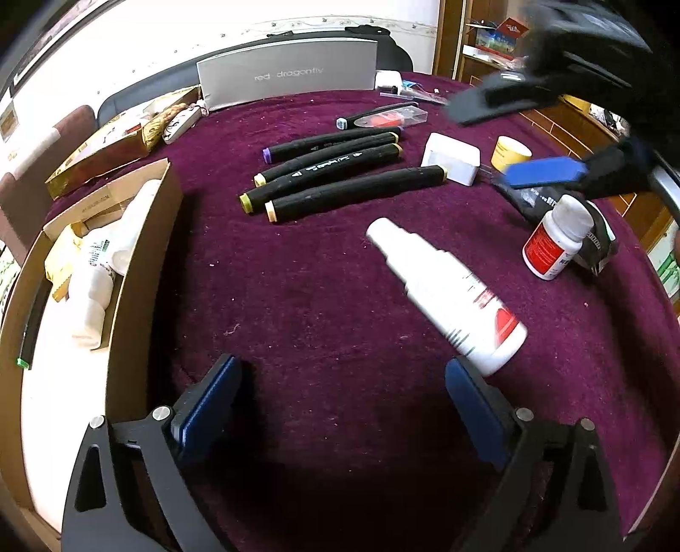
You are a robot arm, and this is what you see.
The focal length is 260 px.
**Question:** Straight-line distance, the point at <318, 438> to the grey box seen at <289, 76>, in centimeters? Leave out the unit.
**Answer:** 45.5

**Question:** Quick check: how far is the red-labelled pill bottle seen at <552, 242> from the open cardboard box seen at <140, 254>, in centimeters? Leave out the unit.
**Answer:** 24.7

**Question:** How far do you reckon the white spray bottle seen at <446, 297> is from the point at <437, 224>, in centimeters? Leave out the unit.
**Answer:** 7.6

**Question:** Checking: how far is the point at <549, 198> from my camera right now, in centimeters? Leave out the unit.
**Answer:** 15.6

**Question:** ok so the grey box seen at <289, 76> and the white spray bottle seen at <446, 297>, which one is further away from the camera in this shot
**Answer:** grey box

